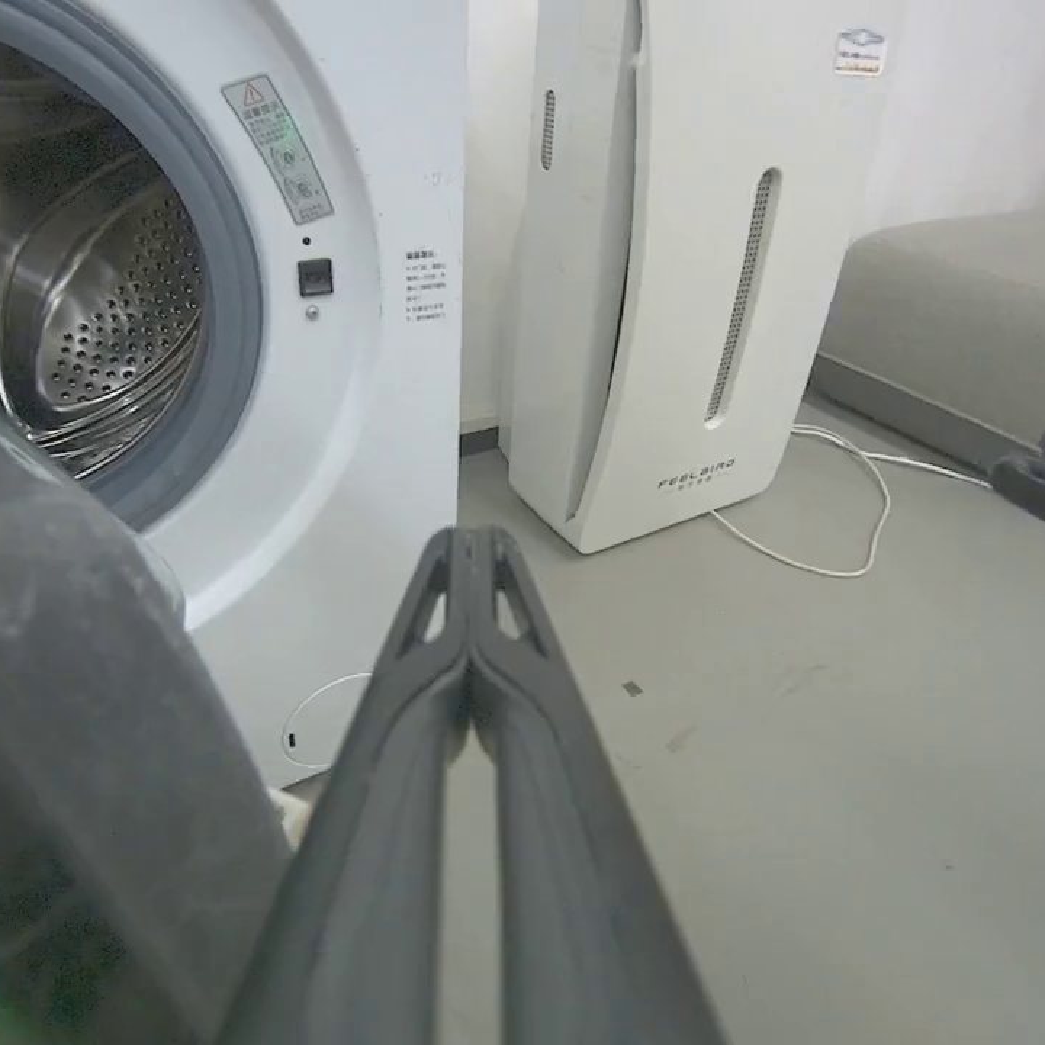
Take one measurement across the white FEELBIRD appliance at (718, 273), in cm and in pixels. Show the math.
Real span ~ 41.7 cm
Opposite edges: (515, 253), (833, 285)
Span in the image = sqrt((833 - 515)**2 + (285 - 253)**2) = 320 px
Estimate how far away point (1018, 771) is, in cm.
74.3
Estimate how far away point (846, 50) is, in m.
0.746
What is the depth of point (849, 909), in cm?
61.4
